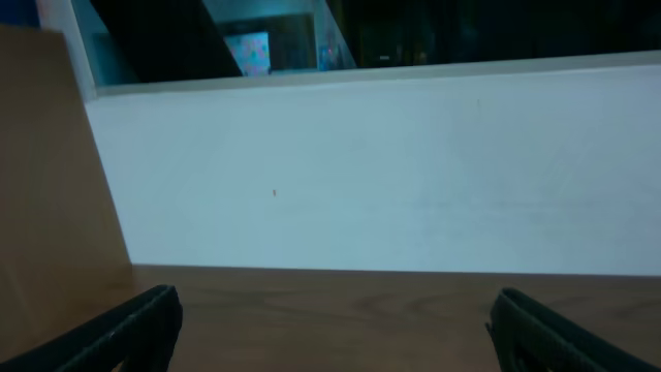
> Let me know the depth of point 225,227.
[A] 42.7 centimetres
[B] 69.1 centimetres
[B]
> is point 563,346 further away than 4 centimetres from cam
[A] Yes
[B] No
[A]
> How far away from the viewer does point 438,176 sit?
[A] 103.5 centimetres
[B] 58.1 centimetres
[B]
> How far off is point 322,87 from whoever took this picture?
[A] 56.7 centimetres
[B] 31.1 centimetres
[A]
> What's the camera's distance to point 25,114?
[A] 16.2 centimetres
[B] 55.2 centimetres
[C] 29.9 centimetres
[B]
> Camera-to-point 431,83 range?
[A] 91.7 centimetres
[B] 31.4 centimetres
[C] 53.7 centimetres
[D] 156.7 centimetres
[C]
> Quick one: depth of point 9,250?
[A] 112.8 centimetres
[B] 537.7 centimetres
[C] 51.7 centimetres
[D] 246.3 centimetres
[C]
